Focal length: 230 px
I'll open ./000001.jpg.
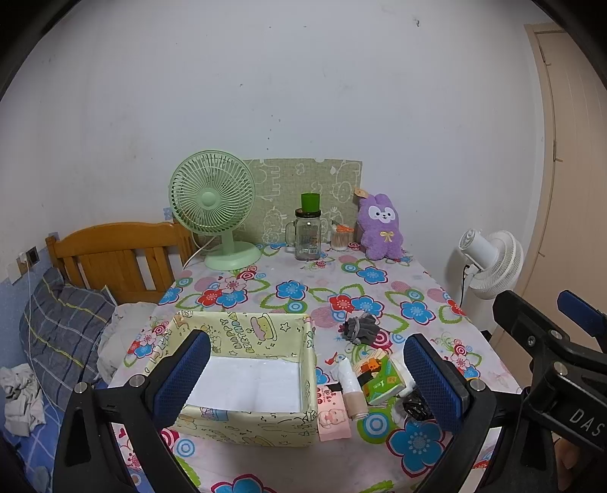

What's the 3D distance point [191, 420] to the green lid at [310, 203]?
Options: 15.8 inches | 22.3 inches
22.3 inches
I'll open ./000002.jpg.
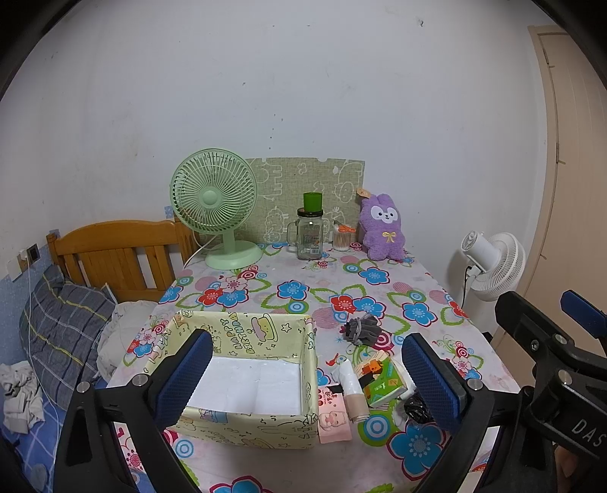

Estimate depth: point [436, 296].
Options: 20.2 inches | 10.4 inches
20.2 inches
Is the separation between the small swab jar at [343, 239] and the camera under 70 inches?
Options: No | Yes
Yes
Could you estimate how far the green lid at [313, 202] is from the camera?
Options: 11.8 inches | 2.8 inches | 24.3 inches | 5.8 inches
24.3 inches
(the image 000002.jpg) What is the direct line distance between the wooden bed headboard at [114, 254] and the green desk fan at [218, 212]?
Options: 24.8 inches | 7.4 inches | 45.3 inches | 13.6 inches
24.8 inches
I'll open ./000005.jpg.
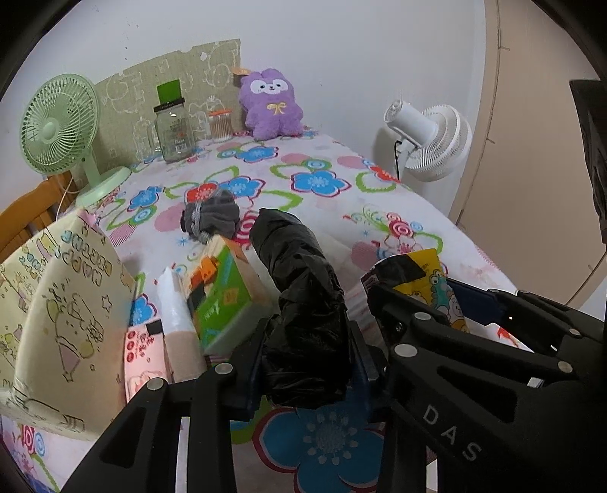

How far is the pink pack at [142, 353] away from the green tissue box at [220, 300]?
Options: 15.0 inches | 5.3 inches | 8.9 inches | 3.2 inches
3.2 inches
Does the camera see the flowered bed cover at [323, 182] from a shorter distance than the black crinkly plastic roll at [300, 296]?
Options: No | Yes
No
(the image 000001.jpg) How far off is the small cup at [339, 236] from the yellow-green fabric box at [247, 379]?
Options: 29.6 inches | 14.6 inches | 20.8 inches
20.8 inches
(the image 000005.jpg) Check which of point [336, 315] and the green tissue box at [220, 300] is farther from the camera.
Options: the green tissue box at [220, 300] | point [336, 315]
the green tissue box at [220, 300]
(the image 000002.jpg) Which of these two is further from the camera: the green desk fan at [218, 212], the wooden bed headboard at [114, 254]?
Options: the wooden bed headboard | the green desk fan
the wooden bed headboard
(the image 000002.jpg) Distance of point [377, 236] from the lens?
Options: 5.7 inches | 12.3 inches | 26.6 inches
26.6 inches
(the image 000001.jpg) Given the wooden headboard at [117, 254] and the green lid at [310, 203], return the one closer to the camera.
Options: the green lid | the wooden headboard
the green lid
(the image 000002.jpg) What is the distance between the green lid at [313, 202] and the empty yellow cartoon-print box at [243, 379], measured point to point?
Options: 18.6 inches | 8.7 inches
18.6 inches
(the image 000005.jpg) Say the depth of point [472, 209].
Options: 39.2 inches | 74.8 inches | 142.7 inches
39.2 inches
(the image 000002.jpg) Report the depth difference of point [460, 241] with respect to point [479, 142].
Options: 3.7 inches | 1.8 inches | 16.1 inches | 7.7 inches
7.7 inches
